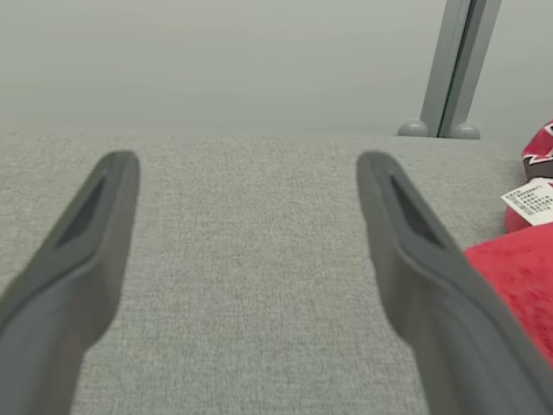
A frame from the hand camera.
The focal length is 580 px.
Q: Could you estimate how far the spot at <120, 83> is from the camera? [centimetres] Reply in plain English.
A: Roughly 70.6 centimetres from the viewpoint.
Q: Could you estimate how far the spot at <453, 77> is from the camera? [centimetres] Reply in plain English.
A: Roughly 73.6 centimetres from the viewpoint.
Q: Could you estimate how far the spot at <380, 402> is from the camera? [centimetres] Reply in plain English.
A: Roughly 23.7 centimetres from the viewpoint.
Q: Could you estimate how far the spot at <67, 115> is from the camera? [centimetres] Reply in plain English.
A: Roughly 72.5 centimetres from the viewpoint.
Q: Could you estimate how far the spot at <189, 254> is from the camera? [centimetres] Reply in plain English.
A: Roughly 29.9 centimetres from the viewpoint.
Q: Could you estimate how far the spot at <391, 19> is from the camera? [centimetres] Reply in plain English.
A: Roughly 67.4 centimetres from the viewpoint.
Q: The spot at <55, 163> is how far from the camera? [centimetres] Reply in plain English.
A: 37.3 centimetres, roughly.
